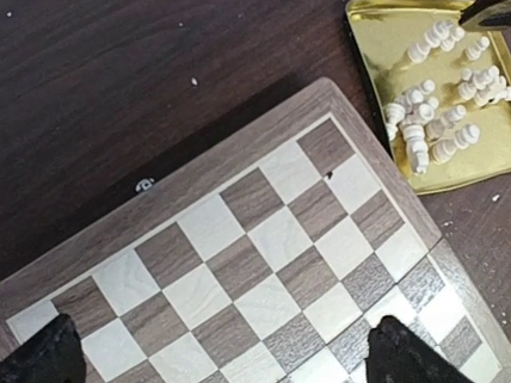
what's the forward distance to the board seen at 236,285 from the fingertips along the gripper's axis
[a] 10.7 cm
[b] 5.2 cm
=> a
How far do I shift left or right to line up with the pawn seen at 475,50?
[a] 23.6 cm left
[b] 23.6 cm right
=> b
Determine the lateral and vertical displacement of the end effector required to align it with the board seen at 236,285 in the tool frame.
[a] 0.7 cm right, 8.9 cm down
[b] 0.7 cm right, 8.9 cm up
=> a
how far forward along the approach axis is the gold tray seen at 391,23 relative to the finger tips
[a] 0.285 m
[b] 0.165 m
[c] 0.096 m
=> a
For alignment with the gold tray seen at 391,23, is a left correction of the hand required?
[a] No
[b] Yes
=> a
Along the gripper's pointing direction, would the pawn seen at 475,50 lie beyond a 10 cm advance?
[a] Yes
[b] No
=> a
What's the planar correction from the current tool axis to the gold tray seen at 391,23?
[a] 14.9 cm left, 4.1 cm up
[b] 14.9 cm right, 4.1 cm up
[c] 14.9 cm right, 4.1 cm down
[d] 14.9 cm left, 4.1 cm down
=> b
